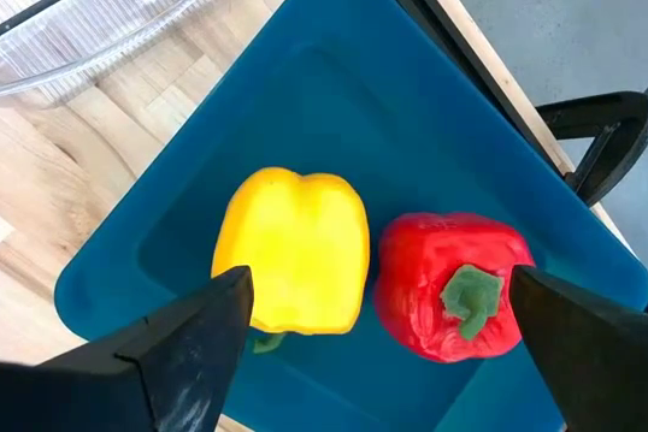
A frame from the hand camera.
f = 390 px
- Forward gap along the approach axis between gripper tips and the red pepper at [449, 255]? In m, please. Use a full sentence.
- The axial distance from the jaws to the red pepper at [449, 255] is 0.069 m.
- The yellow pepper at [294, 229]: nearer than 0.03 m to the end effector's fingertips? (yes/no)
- No
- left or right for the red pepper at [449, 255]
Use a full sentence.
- Relative to the end effector, the red pepper at [449, 255] falls on the right.
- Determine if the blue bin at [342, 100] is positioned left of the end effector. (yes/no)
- Yes
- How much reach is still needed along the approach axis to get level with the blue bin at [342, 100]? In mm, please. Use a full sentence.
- The approach-axis offset between the TCP and the blue bin at [342, 100] is 143 mm.
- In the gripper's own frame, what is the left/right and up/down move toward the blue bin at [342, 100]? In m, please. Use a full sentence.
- Aligning the claw with the blue bin at [342, 100] in the gripper frame takes 0.013 m to the left and 0.041 m up.
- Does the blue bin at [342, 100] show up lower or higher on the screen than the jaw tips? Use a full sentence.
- In the picture, the blue bin at [342, 100] appears higher than the jaw tips.
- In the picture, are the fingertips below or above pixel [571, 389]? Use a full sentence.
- The fingertips appear above pixel [571, 389] in the picture.
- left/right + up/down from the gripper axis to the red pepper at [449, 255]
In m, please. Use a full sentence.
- The sideways and vertical offset from the gripper's axis to the red pepper at [449, 255] is 0.038 m to the right and 0.024 m down.
